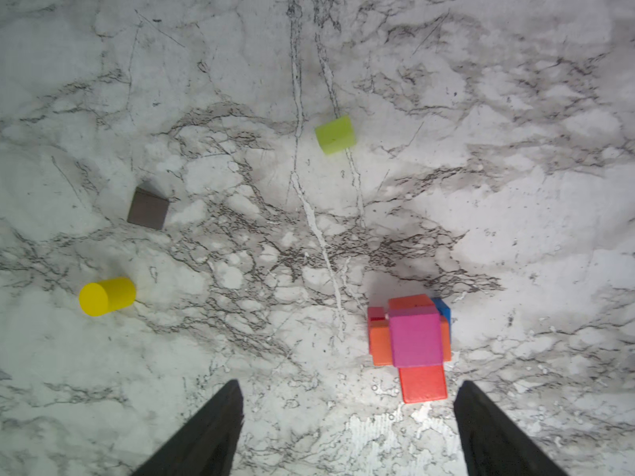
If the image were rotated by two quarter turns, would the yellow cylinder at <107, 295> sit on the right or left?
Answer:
right
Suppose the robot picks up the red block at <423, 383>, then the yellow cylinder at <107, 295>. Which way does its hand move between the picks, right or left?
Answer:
left
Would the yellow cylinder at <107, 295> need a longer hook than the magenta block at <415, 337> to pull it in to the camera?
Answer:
yes
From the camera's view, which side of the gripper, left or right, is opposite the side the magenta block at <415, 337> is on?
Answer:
left
